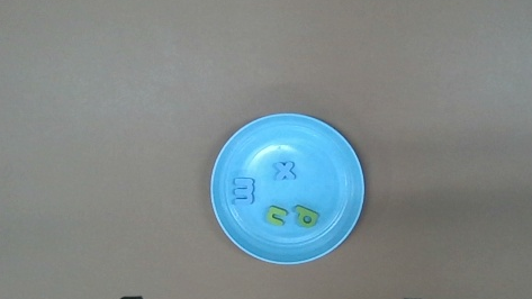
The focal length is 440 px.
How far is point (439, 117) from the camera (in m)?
0.58
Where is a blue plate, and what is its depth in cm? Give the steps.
Pixel: (325, 164)
Edge pixels: (210, 189), (363, 189)
Size in the image = 363 - 210 = 153 px
Actual size: about 20.0 cm
Depth = focal length * actual size / size in the image = 440 * 20.0 / 153 = 57.5 cm
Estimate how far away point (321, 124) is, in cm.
55.9
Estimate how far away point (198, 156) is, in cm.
58.8
